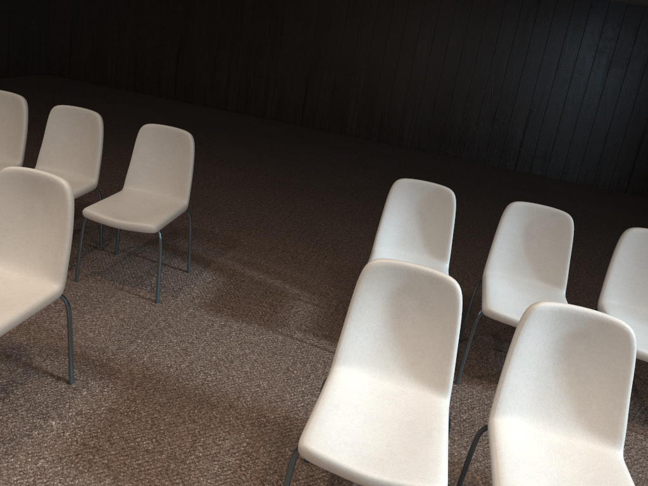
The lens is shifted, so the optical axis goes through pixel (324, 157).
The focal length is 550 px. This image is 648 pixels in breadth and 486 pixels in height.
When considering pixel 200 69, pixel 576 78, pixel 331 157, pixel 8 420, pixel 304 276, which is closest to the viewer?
pixel 8 420

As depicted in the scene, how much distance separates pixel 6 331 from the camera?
199 centimetres

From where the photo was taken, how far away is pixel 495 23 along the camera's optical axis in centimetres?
759

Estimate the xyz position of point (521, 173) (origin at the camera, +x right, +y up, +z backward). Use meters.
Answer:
(2.77, -0.23, -7.80)

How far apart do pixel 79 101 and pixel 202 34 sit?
2.08 metres

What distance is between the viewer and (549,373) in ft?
6.27

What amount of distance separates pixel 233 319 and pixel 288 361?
0.45m

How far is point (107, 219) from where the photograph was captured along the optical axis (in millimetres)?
3011

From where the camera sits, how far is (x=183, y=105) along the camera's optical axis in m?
8.65

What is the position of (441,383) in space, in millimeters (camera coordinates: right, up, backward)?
(414, -797, -1958)

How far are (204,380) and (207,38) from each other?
6781mm

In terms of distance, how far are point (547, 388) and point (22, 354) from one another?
224cm

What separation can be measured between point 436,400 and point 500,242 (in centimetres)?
132

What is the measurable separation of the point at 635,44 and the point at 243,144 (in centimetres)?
526

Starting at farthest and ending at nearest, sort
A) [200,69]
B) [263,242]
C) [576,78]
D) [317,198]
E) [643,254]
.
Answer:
[200,69] > [576,78] > [317,198] > [263,242] > [643,254]

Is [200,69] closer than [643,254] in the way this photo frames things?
No

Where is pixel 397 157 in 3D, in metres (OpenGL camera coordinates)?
(0.99, -0.01, -7.52)

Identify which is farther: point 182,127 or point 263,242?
point 182,127

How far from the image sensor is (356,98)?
824 centimetres

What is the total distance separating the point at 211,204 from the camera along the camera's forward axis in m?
4.75

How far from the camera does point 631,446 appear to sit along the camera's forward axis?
259 centimetres

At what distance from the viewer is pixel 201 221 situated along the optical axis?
4355 millimetres

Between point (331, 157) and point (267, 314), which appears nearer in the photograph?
point (267, 314)
